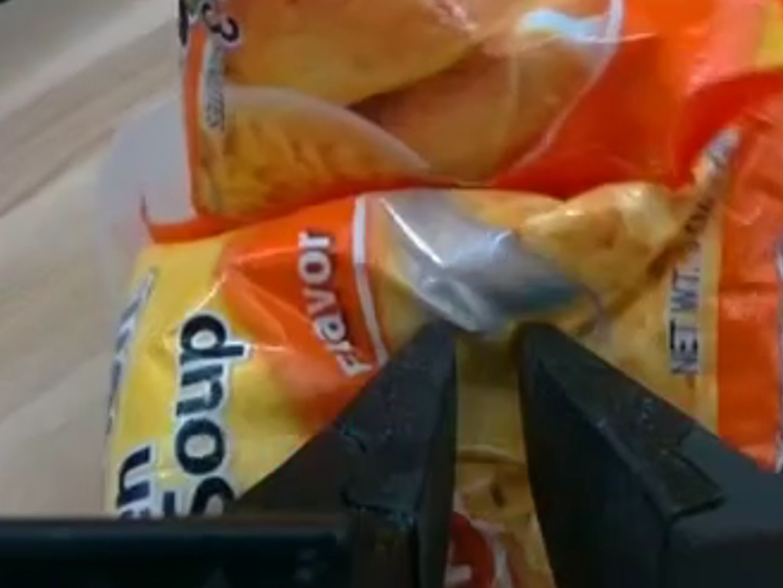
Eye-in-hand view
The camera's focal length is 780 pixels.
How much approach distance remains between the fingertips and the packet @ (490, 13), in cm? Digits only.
0.7
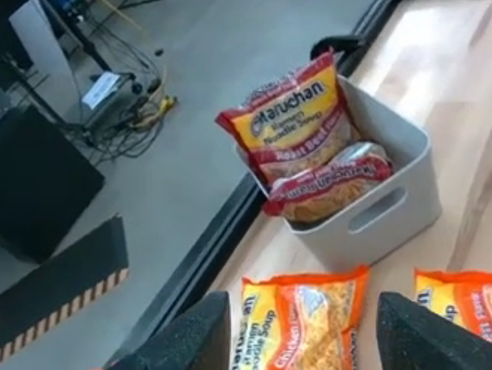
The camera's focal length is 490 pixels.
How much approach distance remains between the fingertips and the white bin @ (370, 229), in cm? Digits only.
28.4
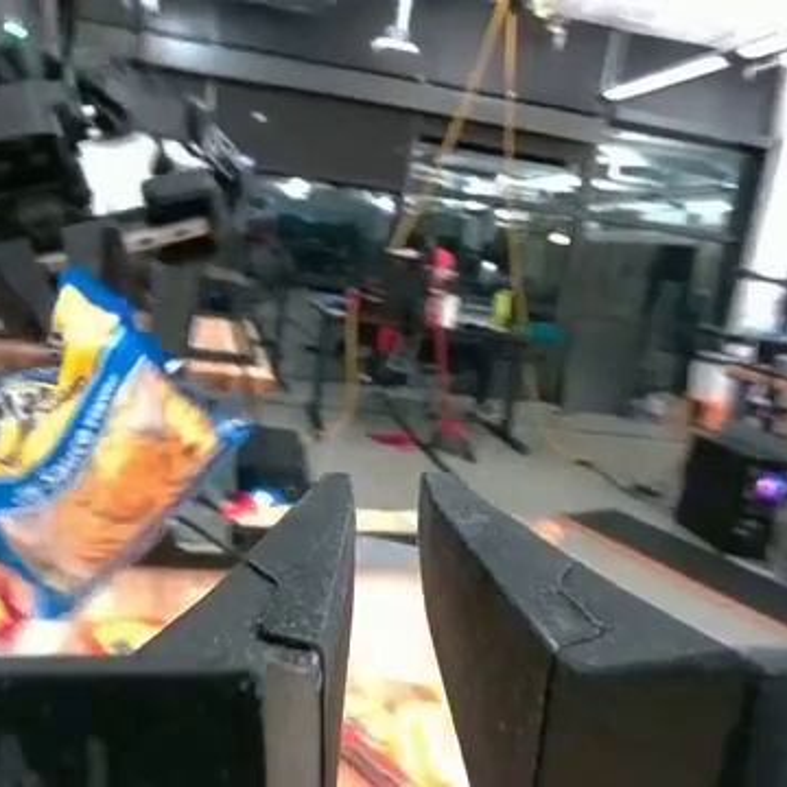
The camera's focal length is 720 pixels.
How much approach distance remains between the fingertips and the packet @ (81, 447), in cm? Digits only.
18.1
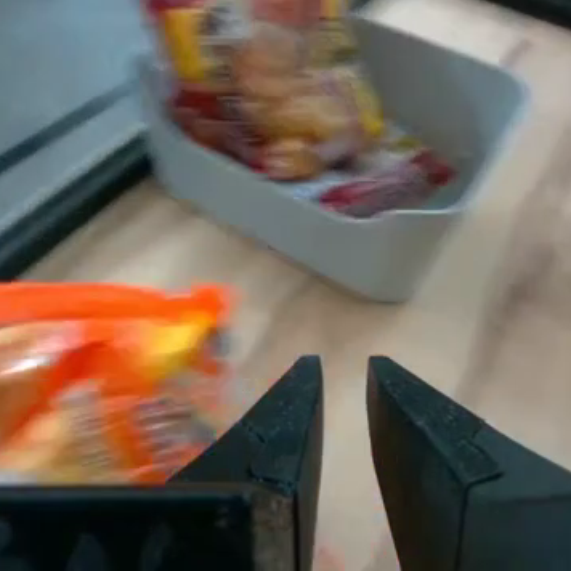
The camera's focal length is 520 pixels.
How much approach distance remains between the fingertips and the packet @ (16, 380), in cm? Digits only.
1.5
